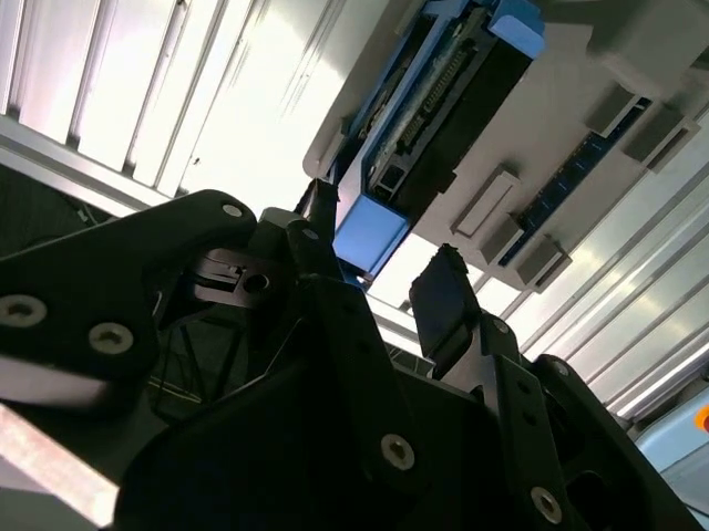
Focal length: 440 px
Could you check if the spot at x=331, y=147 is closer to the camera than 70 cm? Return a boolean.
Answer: True
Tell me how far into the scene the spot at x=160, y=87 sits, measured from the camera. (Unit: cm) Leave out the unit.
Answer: 28.9
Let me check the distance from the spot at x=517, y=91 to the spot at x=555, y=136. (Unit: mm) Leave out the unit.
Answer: 42
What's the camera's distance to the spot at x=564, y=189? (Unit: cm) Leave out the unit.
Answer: 29.2
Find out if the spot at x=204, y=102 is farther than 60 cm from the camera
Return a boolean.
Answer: False
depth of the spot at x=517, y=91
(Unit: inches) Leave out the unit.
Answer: 11.0
